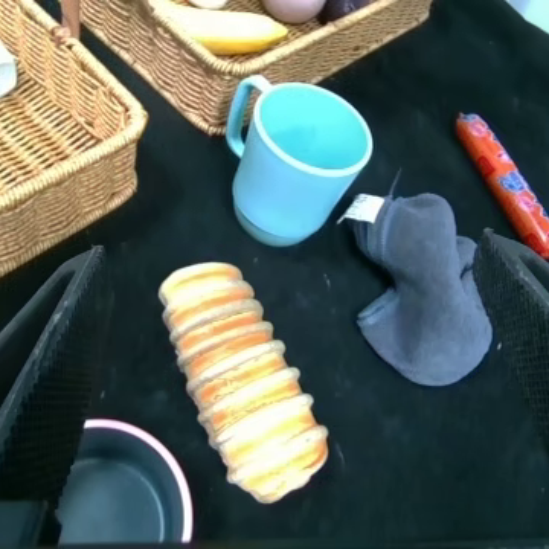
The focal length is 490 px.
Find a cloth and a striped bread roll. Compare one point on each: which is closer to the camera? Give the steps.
Cloth: pixel (426, 328), depth: about 33.7 cm
Striped bread roll: pixel (267, 435), depth: about 26.4 cm
Comparison: 26.4 < 33.7
Closer to the camera: striped bread roll
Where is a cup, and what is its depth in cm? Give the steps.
Pixel: (304, 147)
Edge pixels: (279, 245), (309, 84)
Apparent span = sqrt((309 - 279)^2 + (245 - 84)^2) = 164 px
Actual span: about 11.3 cm
Distance from the camera = focal length * actual span / apparent span = 490 * 11.3 / 164 = 33.8 cm
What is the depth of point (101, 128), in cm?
35.4
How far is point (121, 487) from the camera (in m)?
0.263
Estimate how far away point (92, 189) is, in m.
0.321
